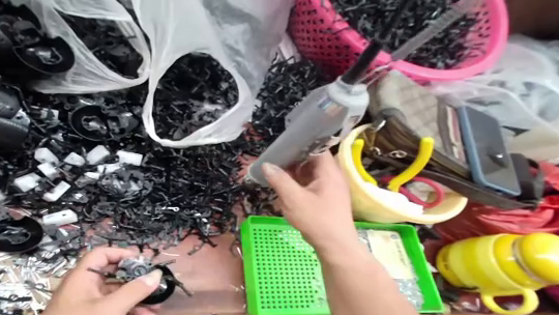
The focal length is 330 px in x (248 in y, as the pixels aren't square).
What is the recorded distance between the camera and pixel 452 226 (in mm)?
531

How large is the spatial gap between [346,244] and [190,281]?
0.177 meters

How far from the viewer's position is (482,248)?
1.506 feet

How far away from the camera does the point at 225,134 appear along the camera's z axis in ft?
1.387

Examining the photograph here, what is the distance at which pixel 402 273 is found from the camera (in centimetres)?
44.1

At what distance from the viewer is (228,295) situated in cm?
33.3

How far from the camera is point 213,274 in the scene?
0.341 metres

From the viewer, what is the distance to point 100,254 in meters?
0.243

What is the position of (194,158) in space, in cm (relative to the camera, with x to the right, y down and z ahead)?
(-10.5, 0.0, 40.3)

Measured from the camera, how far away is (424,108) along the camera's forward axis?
0.507 m

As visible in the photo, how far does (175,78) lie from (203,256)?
31.1cm

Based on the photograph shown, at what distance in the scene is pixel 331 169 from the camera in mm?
315

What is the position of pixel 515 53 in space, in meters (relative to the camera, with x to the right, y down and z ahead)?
(0.345, -0.195, 0.647)

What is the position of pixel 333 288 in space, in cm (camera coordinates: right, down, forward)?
(5.1, 15.8, 28.9)
